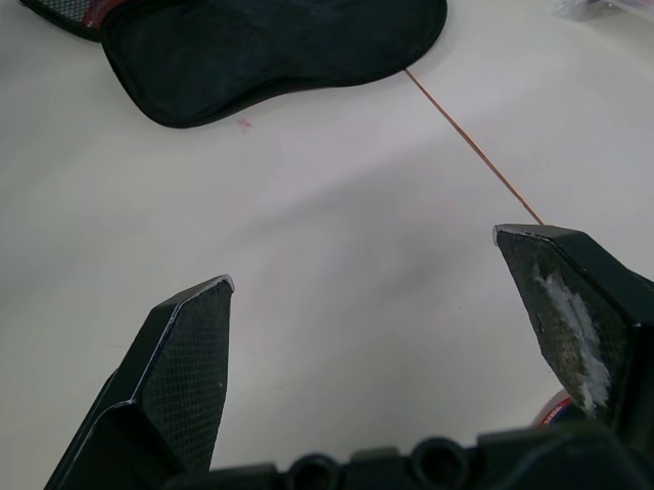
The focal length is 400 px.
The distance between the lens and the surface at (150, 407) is 6.1 cm.
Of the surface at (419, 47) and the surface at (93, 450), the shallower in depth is the surface at (93, 450).
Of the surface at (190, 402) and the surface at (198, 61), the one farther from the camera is the surface at (198, 61).
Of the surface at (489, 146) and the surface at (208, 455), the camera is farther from the surface at (489, 146).
